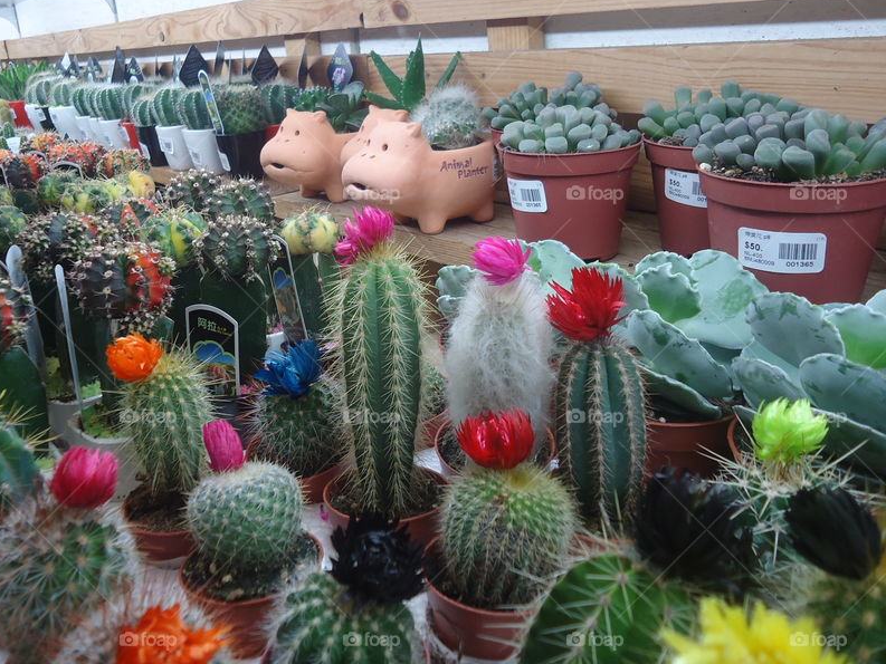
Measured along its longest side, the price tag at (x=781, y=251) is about 5.1 centimeters.
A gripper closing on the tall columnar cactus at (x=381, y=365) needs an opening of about 4.1 centimeters.
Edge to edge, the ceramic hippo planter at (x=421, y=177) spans 7.6 centimeters.
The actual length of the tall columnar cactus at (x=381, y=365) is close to 14.4 centimeters.
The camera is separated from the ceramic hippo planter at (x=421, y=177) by 72.2 centimeters.
